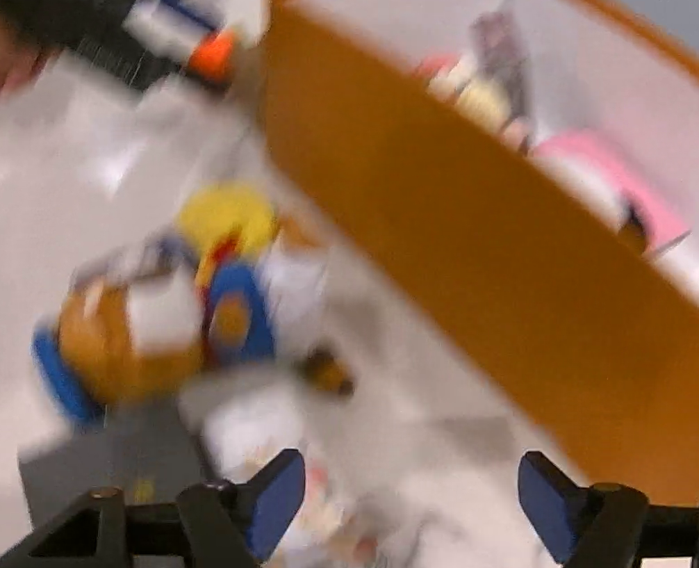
> Depth to the surface at (460, 142), please. I need it in millimeters. Number only.
184
> How far is the orange box located at (492, 258) from where the picture was taken (millimeters)? Number only.
200
> Going by depth from the camera, is the surface at (394, 387) the nearer one relative to the surface at (561, 247)? True or false?
false
> Say whether the surface at (131, 60) sits closer to the lens than the surface at (450, 175) does. True or false?
false
> Tell me if the surface at (391, 42) is farther away than the surface at (508, 450). True or false?
true
